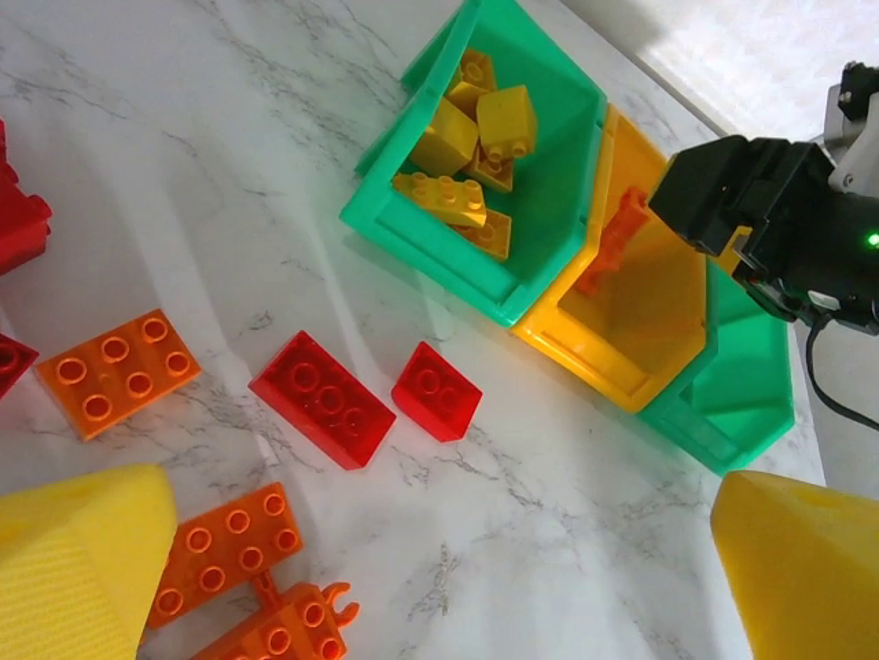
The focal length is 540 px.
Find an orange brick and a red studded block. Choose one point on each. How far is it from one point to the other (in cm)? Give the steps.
Orange brick: at (114, 374), depth ≈ 20.3 cm
Red studded block: at (431, 391), depth ≈ 28.4 cm
Difference across the image ≈ 12.1 cm
Depth difference = 28.4 - 20.3 = 8.1 cm
Total distance = √(difference across the image² + depth difference²) = √(12.1² + 8.1²) = 14.6 cm
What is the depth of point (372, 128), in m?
0.343
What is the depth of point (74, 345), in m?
0.214
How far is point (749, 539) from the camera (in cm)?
8.8
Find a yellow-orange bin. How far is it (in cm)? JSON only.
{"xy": [626, 337], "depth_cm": 40.0}
